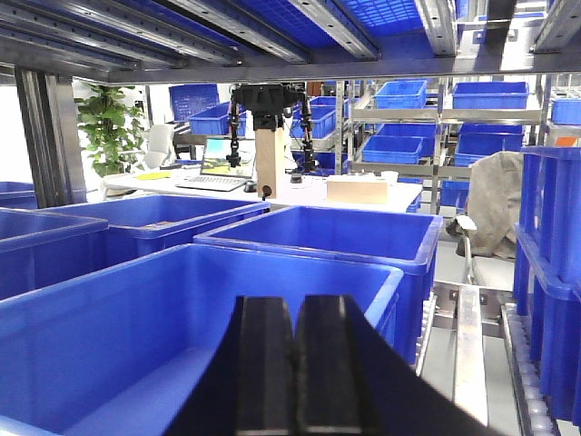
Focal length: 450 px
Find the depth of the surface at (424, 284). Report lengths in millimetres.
Somewhere near 657 millimetres.
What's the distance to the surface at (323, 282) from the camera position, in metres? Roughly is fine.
It's 0.58 metres away.
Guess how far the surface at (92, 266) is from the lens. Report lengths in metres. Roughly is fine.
It's roughly 0.71 metres from the lens.
